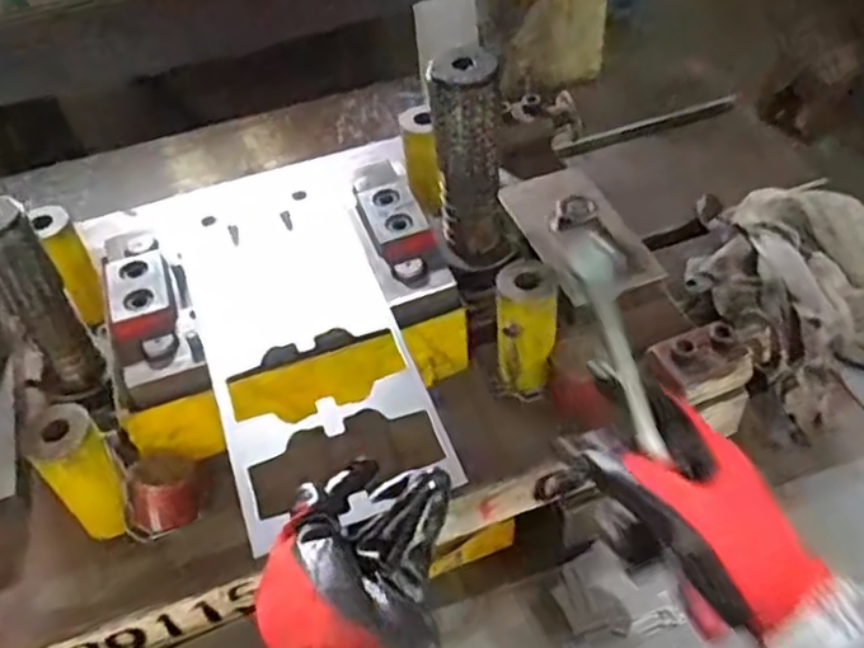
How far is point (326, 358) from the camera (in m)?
0.548
